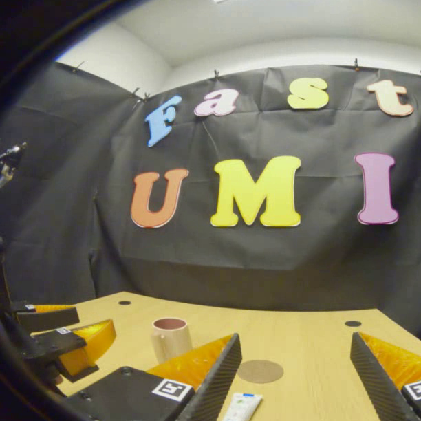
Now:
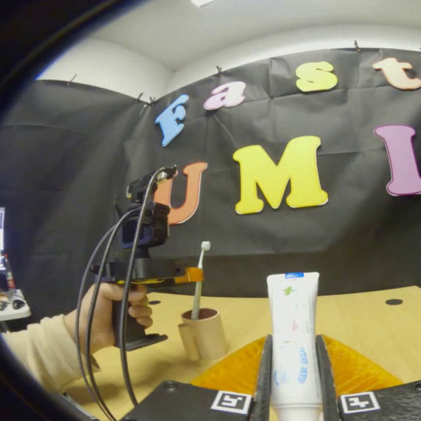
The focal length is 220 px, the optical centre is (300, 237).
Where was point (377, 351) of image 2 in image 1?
[328, 371]
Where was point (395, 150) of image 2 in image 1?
[372, 179]
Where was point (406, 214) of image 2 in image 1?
[375, 241]
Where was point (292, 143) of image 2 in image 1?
[273, 162]
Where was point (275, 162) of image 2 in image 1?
[254, 178]
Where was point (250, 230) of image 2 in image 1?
[222, 242]
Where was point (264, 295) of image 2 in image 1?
[229, 306]
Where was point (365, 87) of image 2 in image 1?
[355, 110]
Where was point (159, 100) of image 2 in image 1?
[153, 97]
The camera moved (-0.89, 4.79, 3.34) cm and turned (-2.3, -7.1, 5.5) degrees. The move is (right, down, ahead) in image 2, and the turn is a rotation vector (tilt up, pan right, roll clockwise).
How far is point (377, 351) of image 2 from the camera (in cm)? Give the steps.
In image 1: (328, 371)
Lens distortion: too large to triangulate
Estimated depth ≈ 33.3 cm
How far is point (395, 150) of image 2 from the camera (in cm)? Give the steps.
In image 1: (372, 179)
Lens distortion: too large to triangulate
Estimated depth ≈ 66.5 cm
